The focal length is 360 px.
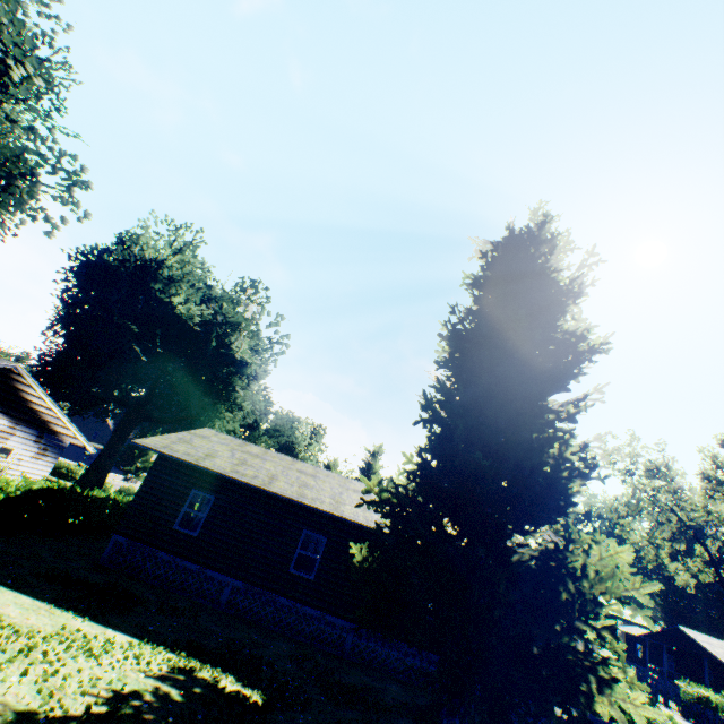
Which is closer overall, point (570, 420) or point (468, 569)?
point (468, 569)

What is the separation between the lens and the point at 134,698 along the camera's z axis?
6961mm

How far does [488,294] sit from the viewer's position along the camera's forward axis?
16484mm

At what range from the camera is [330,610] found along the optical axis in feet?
45.8

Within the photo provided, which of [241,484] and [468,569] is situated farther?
[241,484]

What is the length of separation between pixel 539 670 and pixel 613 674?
178 cm

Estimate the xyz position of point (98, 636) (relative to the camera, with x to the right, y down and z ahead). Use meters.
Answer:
(-6.36, 6.63, 8.75)

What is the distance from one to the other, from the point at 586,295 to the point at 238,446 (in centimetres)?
1881

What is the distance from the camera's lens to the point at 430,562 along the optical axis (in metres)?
9.65

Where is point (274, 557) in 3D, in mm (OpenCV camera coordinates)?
(-3517, 7829, 14523)

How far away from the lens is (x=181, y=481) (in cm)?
1540

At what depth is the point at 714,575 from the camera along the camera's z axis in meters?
30.0

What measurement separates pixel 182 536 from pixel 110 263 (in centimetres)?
1878

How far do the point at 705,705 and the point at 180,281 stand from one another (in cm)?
5040

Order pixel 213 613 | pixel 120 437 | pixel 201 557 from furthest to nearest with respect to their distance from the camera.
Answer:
pixel 120 437, pixel 201 557, pixel 213 613

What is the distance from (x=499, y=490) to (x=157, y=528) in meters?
13.2

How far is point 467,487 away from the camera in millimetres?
11844

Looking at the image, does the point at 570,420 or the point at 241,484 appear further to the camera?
the point at 241,484

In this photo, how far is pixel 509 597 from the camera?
360 inches

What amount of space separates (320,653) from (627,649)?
62342mm

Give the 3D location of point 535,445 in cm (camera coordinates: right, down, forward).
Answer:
(522, 250, 1089)

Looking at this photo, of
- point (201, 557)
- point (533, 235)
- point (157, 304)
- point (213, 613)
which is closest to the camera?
point (213, 613)

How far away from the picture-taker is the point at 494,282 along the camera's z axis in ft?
50.7
